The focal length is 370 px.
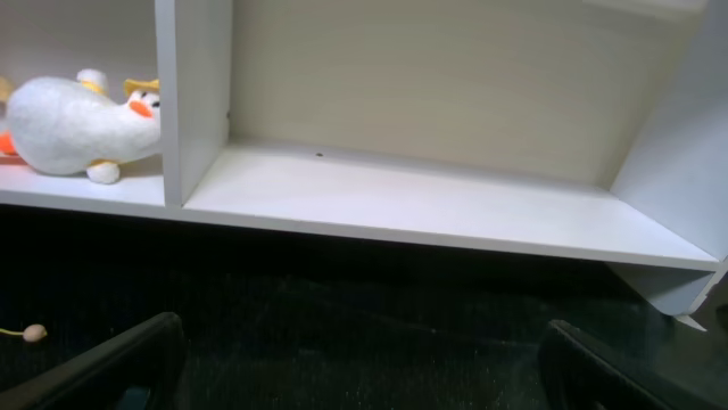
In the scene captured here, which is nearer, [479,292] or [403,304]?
[403,304]

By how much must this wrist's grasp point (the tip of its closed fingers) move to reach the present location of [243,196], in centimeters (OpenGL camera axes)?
(-10.3, 4.1, -22.4)

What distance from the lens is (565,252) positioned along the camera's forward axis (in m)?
0.34

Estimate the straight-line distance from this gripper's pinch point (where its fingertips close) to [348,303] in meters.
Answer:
0.27

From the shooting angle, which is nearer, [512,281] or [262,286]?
[262,286]

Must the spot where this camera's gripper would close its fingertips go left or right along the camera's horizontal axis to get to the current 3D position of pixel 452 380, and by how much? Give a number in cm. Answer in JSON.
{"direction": "right", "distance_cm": 7.3}

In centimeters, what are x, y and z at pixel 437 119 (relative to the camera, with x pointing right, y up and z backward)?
(9.7, 11.6, -48.2)

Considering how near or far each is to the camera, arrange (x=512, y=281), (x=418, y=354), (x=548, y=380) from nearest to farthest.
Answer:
(x=548, y=380) → (x=418, y=354) → (x=512, y=281)

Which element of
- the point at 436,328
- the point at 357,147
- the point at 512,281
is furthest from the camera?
the point at 357,147

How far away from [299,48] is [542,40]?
0.29 m

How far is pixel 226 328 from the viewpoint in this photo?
0.31 m

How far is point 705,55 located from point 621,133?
11.7 cm

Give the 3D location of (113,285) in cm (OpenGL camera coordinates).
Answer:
(-22.4, -6.9, -33.4)

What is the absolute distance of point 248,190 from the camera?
33.4 centimetres

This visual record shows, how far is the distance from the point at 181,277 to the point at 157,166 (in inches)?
4.20

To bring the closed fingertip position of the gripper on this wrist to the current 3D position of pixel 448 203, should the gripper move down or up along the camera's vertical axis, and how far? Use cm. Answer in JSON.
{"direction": "up", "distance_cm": 3.6}

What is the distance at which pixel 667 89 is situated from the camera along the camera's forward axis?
0.47 metres

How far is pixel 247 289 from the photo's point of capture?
0.36m

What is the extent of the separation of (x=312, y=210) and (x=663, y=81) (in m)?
0.49

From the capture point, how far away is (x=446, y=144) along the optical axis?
1.637ft

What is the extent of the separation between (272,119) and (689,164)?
0.50 metres

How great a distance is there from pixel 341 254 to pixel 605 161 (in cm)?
40.2

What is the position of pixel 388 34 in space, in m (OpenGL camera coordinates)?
(0.031, 0.202, -0.431)

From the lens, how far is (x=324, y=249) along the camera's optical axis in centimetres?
43.9

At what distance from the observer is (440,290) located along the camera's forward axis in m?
0.41

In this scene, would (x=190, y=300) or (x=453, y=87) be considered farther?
(x=453, y=87)

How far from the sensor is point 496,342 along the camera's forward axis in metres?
0.35
